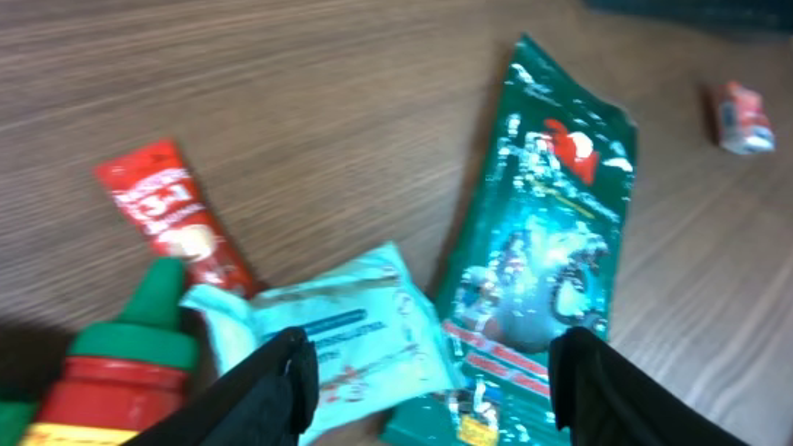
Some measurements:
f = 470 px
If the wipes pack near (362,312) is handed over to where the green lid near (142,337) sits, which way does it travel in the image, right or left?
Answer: left
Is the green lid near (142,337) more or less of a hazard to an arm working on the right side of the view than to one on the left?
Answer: less
